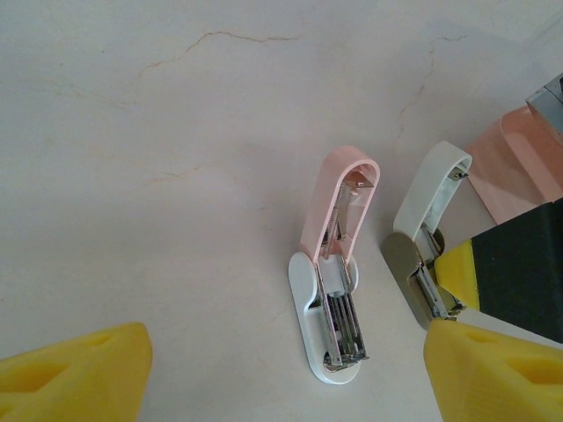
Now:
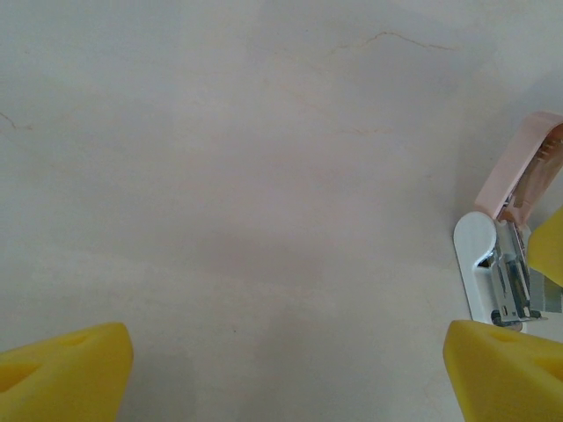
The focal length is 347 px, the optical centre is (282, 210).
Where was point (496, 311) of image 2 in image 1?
[328, 353]
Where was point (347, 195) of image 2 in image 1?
[159, 262]
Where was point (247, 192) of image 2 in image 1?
[24, 297]
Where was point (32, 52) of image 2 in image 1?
out of view
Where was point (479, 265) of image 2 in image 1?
[310, 307]
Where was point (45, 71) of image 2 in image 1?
out of view
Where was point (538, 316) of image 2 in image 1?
[364, 355]
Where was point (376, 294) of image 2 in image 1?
[196, 372]
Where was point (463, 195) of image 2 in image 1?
[302, 220]
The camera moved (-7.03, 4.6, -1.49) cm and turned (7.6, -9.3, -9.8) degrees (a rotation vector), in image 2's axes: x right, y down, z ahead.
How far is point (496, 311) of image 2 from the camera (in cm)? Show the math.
Match in image 1: (328, 353)
Lens distortion: small
With the camera's turn undone = (328, 353) rotated by (-7.6, 9.3, 9.8) degrees = (360, 427)
Shift in x = 360 - 496 = -136 px
Pixels from centre = 360 - 282 = 78 px
Depth = (focal length * move right - pixels from centre * move ahead) / shift = (347 * (-7.03) - 78 * (-1.49)) / (-136) = (-2439.41 - (-116.22)) / (-136) = -2323.19 / (-136) = 17.1 cm
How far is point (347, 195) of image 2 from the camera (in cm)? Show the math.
Match in image 1: (159, 262)
Lens distortion: small
With the camera's turn undone = (159, 262) rotated by (-7.6, 9.3, 9.8) degrees = (206, 290)
Shift in x = 206 - 347 = -141 px
Pixels from centre = 206 - 282 = -76 px
Depth = (focal length * move right - pixels from centre * move ahead) / shift = (347 * (-7.03) - (-76) * (-1.49)) / (-141) = (-2439.41 - 113.24) / (-141) = -2552.65 / (-141) = 18.1 cm
